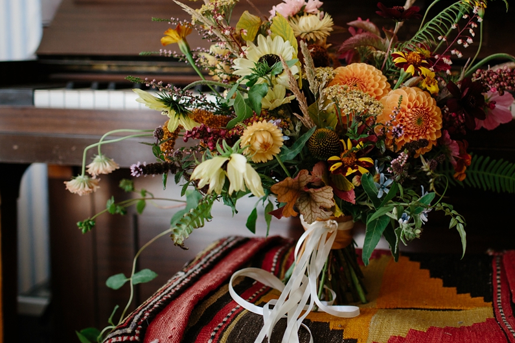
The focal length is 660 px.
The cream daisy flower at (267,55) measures 2.5 inches across.
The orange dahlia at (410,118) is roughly 2.7 inches across.
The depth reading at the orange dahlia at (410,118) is 25.4 inches.
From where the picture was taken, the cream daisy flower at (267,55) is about 26.4 inches away.
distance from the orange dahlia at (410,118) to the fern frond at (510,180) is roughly 7.6 inches
